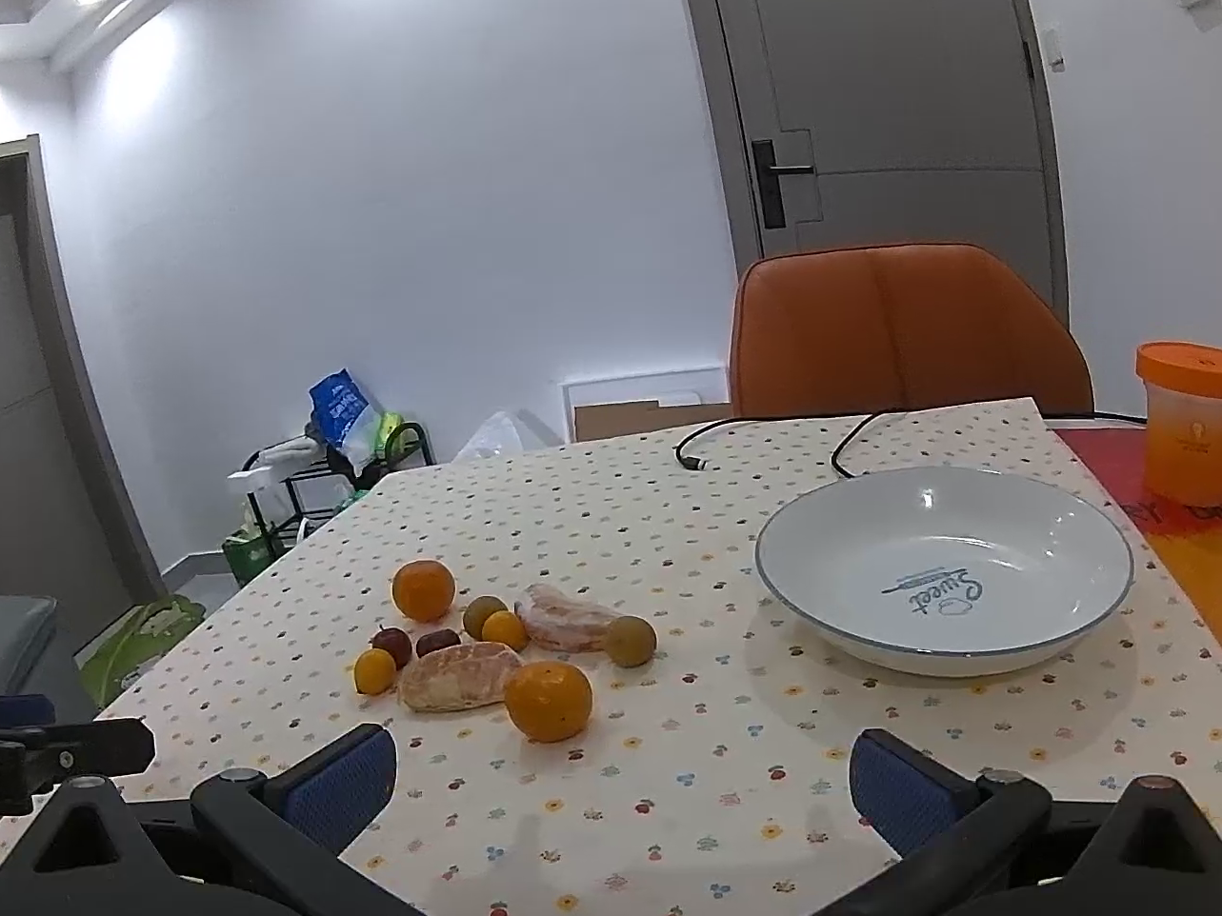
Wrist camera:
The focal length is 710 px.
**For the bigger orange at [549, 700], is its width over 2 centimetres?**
yes

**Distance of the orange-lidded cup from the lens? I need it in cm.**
35.7 centimetres

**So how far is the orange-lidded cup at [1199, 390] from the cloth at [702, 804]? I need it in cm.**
43.2 centimetres

